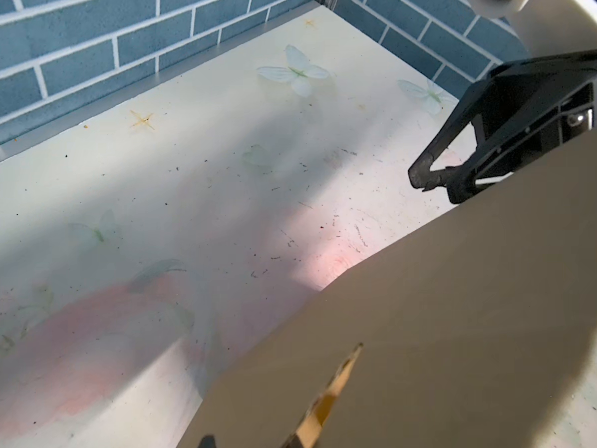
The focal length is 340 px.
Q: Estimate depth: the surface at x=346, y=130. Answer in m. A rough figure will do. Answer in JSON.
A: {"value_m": 0.49}
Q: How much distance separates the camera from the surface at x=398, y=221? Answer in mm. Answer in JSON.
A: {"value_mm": 431}
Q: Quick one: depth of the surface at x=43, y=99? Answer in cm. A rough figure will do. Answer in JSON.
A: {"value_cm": 33}
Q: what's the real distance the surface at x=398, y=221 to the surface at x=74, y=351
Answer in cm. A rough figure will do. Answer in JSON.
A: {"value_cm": 36}
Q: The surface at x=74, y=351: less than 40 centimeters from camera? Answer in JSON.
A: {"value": true}
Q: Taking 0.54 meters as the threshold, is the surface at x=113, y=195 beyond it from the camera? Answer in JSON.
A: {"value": false}
